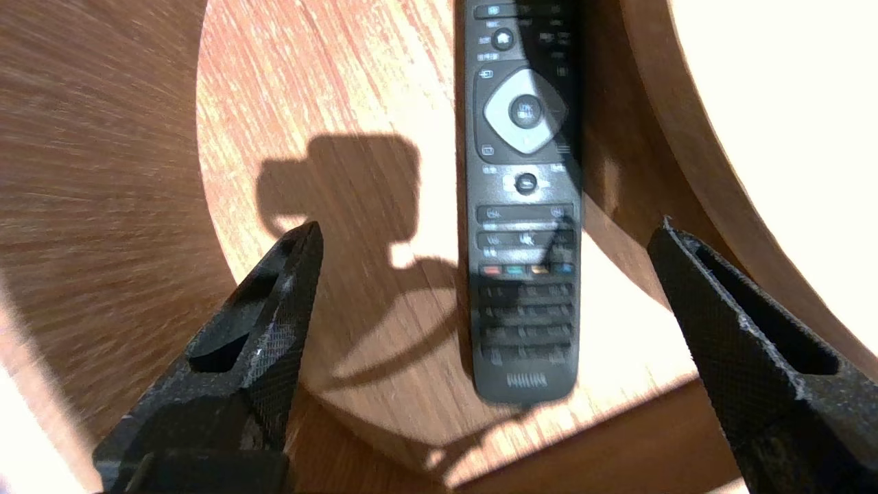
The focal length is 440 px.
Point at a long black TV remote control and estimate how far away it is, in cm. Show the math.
Location: (523, 139)
Edges: (467, 203), (580, 201)
Size in the image = √((580 - 467)² + (203 - 201)²) = 113 px
True size ≈ 4.9 cm
Distance from the camera = focal length × true size / size in the image = 440 × 4.9 / 113 = 19.1 cm
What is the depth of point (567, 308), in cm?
19.1
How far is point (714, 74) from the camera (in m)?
0.099
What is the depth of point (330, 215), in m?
0.206
